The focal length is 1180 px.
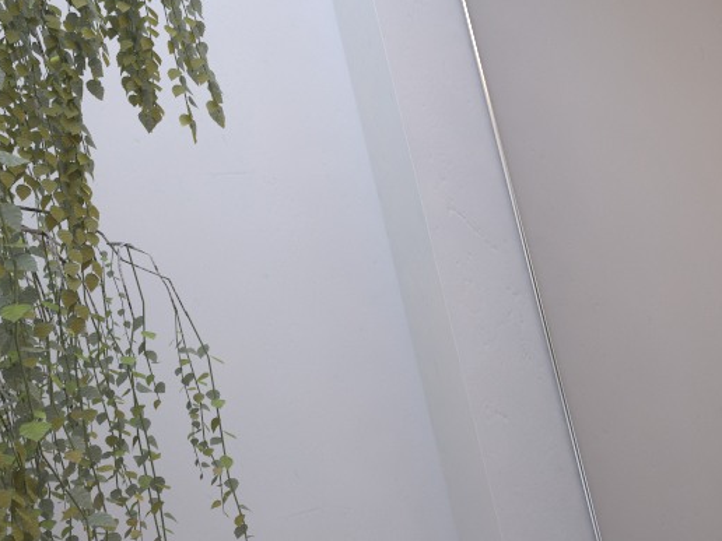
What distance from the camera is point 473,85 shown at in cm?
354

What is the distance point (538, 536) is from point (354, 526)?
45 cm

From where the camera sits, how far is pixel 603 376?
3.17 meters

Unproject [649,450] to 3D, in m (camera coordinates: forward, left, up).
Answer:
(3.03, -0.72, -0.47)

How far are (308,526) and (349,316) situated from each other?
0.56 metres

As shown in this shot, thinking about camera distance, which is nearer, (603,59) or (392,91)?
(603,59)

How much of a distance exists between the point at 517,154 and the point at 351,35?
22.3 inches

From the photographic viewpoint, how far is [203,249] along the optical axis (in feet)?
10.5

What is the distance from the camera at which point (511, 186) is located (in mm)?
3462

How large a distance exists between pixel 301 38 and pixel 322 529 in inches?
53.1

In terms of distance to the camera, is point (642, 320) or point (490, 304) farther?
point (490, 304)

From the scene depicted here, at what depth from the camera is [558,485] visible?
3223 millimetres

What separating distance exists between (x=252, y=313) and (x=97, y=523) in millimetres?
1711

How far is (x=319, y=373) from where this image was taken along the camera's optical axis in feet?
10.6

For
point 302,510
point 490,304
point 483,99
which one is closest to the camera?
point 302,510

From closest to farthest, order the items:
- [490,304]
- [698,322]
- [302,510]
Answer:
1. [698,322]
2. [302,510]
3. [490,304]

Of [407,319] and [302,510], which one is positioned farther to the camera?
[407,319]

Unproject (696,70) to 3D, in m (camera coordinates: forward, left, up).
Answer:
(2.82, -0.77, 0.49)

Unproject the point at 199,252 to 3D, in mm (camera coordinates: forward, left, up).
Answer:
(3201, 360, 44)

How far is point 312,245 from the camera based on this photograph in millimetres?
3349

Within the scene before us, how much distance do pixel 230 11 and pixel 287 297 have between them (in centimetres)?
79

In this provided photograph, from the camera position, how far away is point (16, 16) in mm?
1876

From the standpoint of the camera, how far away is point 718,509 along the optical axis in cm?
282
